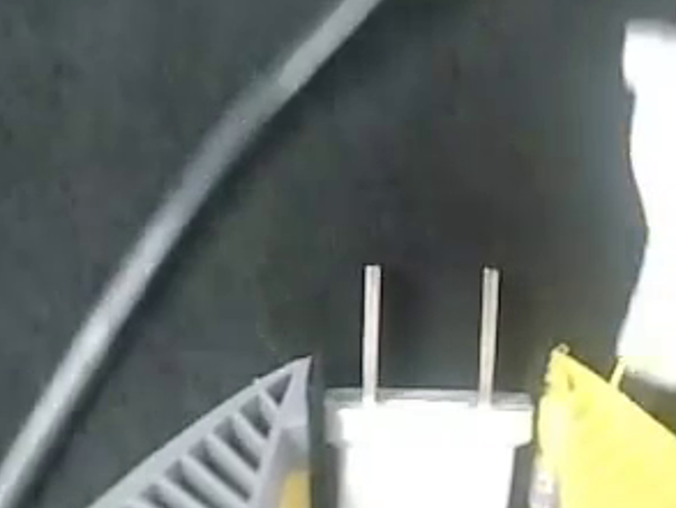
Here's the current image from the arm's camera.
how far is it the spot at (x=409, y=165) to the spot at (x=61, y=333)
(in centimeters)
4.3 centimeters

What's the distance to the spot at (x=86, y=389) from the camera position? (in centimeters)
12.0 centimeters

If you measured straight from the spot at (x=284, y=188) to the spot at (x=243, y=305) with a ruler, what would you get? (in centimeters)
1.4 centimeters

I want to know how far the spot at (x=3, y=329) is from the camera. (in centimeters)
12.1 centimeters

